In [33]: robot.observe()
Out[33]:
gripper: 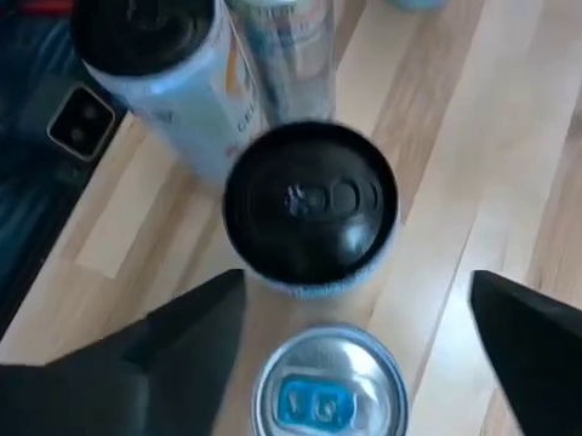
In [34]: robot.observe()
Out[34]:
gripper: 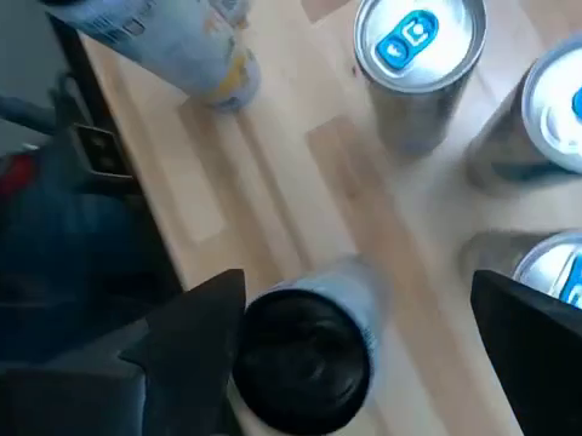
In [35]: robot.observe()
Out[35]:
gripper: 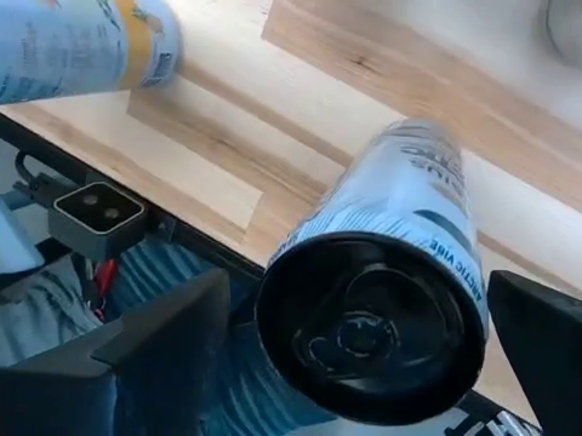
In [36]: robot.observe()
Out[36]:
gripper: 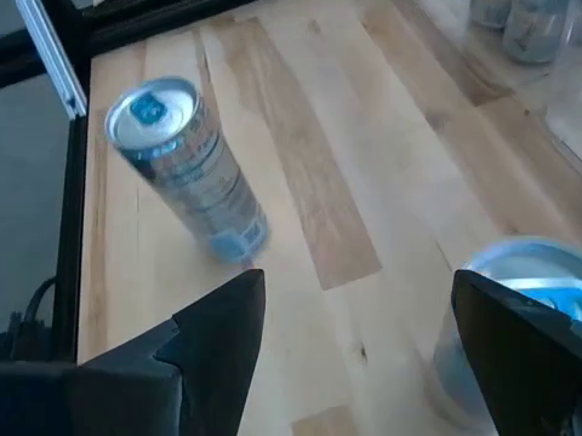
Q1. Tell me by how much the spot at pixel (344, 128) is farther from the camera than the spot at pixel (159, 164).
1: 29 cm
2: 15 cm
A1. 2

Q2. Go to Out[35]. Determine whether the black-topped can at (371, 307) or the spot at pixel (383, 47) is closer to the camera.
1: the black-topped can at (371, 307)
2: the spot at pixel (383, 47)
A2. 1

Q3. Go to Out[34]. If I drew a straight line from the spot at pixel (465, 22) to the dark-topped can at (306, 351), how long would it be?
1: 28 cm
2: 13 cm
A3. 2

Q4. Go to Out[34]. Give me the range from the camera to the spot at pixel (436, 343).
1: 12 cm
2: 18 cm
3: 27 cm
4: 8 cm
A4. 3

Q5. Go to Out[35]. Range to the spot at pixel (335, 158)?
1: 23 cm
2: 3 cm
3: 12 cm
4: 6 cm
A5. 1

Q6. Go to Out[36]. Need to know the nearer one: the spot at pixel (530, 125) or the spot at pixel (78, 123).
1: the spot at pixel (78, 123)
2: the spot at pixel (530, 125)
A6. 2

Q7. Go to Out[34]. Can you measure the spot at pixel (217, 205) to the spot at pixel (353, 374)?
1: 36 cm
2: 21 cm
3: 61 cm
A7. 2

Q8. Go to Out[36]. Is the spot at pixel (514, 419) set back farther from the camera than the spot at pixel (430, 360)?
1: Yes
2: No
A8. 2

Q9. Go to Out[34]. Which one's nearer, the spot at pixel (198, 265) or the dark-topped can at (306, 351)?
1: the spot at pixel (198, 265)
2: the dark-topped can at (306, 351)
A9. 2

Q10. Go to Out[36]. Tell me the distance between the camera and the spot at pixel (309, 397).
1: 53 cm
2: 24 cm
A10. 2

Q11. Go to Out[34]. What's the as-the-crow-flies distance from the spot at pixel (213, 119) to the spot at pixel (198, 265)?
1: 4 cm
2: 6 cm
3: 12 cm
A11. 3

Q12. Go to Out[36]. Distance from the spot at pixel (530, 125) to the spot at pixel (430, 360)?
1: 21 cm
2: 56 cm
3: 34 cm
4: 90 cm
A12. 1

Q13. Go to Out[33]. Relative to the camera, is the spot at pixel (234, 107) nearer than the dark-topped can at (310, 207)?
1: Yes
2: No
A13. 2

